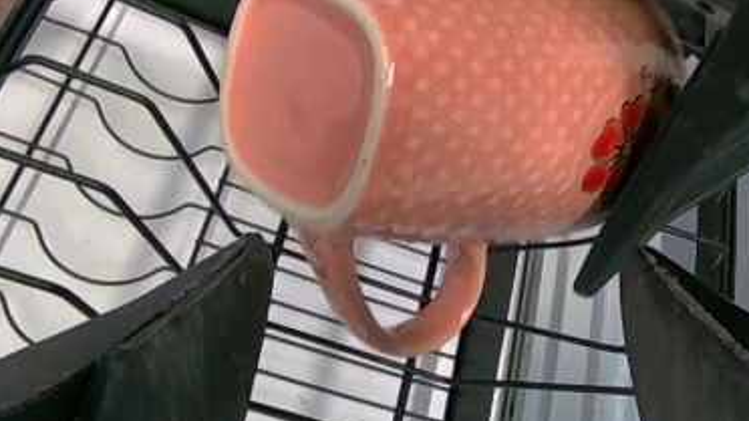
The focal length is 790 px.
To bring the mug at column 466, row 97 toward the brown handle, should the gripper drag it leftward in the image? Answer in JSON.
Answer:
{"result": "yes"}
If this image loads line by line from the top down, which of the mug or the brown handle appears on screen first? Answer in JSON.
Answer:
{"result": "the mug"}
From the camera's view, which side of the mug should I push, left or right, to slide it away from the brown handle? Answer in JSON.
Answer:
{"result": "left"}
